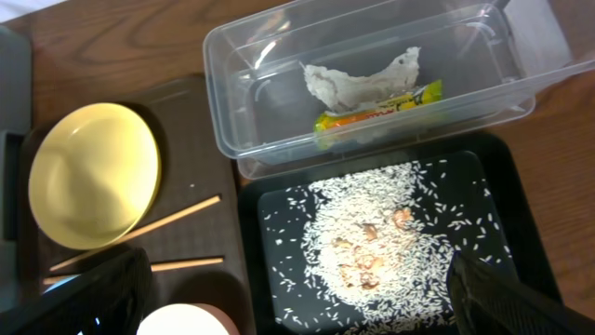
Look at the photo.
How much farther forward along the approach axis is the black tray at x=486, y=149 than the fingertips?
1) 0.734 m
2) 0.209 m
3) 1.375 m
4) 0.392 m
2) 0.209 m
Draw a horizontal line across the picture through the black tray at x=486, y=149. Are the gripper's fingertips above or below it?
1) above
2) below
2) below
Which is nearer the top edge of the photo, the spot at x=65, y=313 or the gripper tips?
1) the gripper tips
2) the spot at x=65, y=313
1) the gripper tips
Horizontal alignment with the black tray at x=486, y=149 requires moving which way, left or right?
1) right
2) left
1) right
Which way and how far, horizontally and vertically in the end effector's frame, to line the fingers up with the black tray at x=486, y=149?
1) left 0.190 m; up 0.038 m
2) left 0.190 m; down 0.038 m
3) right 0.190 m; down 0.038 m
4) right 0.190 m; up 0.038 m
3) right 0.190 m; down 0.038 m
